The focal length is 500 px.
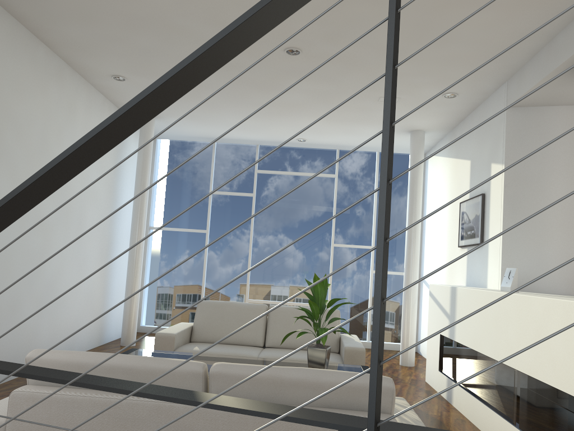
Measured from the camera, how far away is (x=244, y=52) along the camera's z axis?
11.6 feet

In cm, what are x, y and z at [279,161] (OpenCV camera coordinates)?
(-9, -84, 623)

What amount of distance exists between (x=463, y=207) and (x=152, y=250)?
3707 millimetres

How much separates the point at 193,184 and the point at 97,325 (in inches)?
84.2

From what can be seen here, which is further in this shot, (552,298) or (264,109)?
(264,109)

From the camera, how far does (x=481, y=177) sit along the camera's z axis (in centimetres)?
415

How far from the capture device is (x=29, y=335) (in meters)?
3.67

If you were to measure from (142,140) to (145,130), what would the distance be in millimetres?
106

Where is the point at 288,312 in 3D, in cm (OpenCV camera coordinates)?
(1, 73, 433)

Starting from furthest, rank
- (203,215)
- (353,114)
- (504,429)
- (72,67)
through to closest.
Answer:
1. (203,215)
2. (353,114)
3. (72,67)
4. (504,429)

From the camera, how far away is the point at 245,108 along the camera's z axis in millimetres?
4786

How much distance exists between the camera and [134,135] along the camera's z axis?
560 centimetres

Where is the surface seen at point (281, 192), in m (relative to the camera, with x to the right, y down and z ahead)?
(-0.07, -0.45, 6.20)

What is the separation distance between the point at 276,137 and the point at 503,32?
3151 millimetres

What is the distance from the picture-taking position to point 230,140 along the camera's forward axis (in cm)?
606

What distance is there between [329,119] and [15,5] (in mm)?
2861

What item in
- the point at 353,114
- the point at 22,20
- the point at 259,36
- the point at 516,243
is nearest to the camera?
the point at 259,36

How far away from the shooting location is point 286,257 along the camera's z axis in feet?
20.1

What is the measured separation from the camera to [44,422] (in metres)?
1.62

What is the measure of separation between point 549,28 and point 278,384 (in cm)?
264

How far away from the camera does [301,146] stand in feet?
20.2
